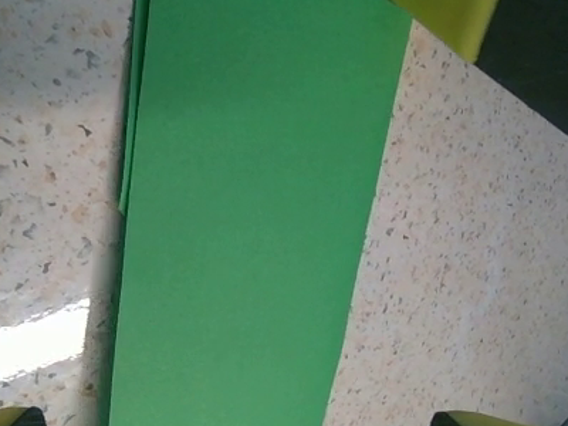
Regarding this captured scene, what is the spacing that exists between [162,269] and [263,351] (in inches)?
2.16

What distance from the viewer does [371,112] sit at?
0.614ft

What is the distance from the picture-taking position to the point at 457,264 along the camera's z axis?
261 millimetres

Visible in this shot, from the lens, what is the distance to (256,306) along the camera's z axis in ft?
0.568

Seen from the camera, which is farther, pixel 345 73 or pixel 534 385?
pixel 534 385

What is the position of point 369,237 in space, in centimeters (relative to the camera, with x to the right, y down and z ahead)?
(3.1, 0.9, 20.6)

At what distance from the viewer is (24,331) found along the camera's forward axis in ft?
0.397

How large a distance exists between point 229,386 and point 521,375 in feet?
0.856

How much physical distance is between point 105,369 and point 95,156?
57mm

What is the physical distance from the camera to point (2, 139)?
10.7 centimetres

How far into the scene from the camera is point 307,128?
168mm

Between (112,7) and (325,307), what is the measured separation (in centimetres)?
12.4

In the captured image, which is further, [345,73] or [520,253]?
[520,253]

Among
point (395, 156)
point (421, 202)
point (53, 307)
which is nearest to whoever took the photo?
point (53, 307)

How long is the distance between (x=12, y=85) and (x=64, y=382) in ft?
0.238

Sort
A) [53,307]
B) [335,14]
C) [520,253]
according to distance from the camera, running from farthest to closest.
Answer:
[520,253]
[335,14]
[53,307]

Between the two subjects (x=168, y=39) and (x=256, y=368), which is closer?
(x=168, y=39)

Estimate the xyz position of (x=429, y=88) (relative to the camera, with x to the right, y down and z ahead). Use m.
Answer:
(0.052, -0.045, 0.207)

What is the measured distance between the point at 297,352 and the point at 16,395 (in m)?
0.099

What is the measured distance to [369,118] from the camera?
0.187 meters

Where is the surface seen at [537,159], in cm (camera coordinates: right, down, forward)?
(12.5, -2.6, 28.8)

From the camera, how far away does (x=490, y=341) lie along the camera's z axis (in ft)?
1.028

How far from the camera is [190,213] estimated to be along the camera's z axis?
0.146 meters
